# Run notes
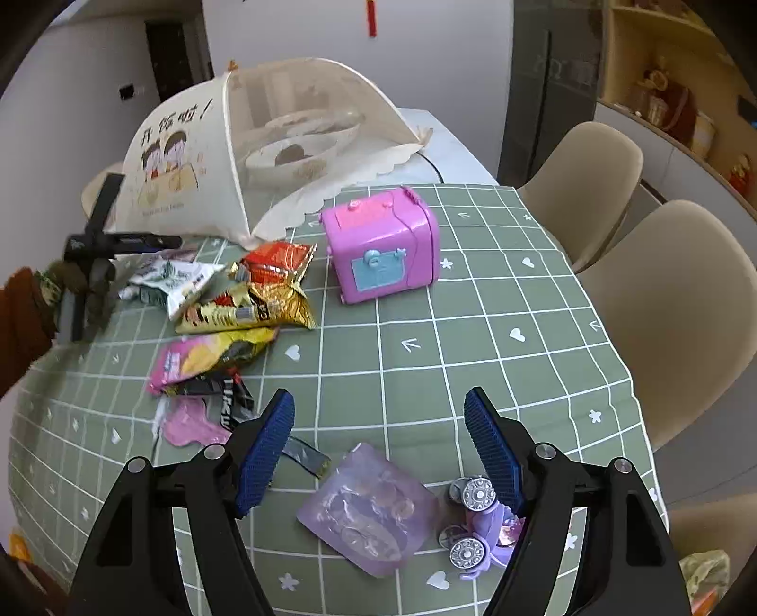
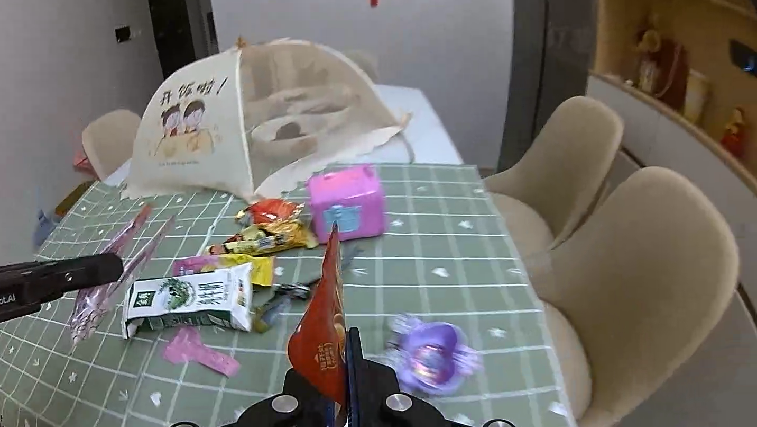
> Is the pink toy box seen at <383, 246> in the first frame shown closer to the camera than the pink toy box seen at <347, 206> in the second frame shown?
Yes
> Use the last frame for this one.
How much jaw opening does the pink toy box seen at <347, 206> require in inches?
About 3.7 inches
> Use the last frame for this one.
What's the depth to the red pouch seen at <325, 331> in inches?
About 3.3 inches
